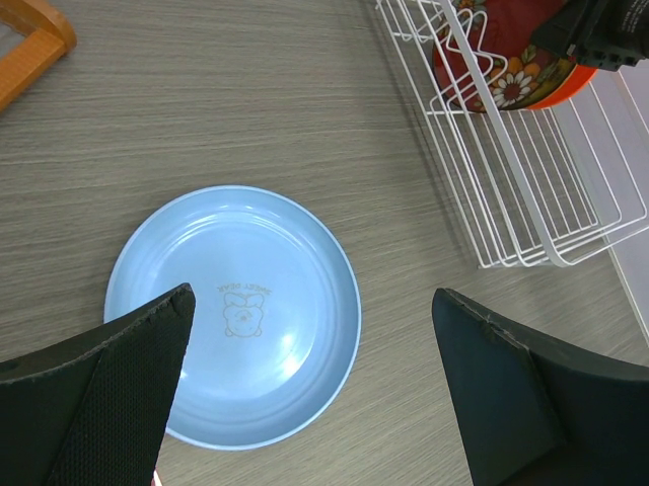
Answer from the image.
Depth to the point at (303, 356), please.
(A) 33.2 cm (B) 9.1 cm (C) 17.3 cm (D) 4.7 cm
A
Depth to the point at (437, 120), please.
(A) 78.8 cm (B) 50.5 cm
B
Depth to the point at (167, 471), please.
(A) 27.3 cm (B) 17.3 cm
A
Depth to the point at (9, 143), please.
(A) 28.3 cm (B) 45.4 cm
A
